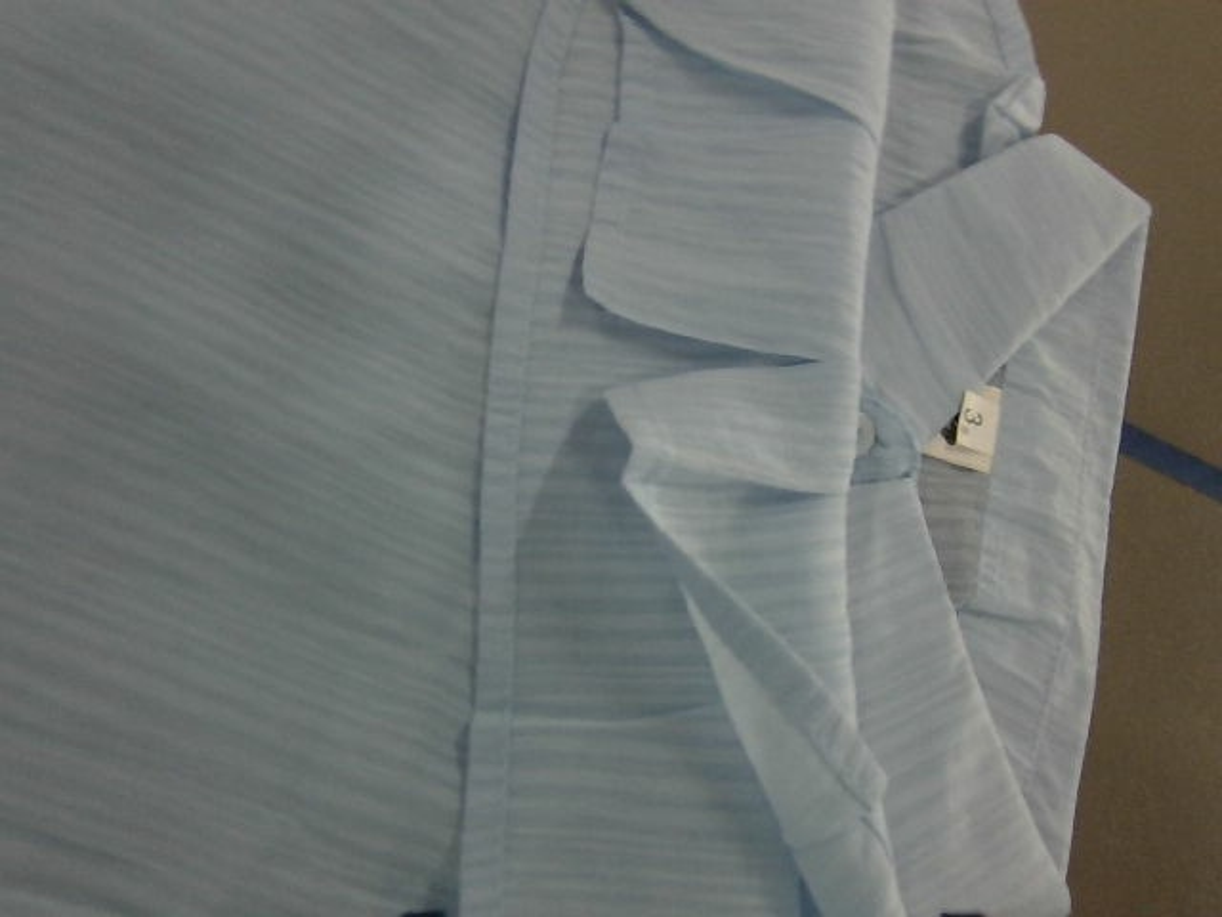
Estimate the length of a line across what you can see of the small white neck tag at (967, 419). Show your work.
Physical size ≈ 2.1 cm
Edges: (956, 465), (975, 389)
Size in pixels = sqrt((975 - 956)^2 + (465 - 389)^2) = 78 px
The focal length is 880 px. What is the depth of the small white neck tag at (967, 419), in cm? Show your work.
Depth = focal length * physical size / size in pixels = 880 * 2.1 / 78 = 23.7 cm
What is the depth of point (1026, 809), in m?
0.202
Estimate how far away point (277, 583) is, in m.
0.172
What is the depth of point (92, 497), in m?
0.166
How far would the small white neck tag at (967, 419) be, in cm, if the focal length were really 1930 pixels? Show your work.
Depth = focal length * physical size / size in pixels = 1930 * 2.1 / 78 = 52.0 cm
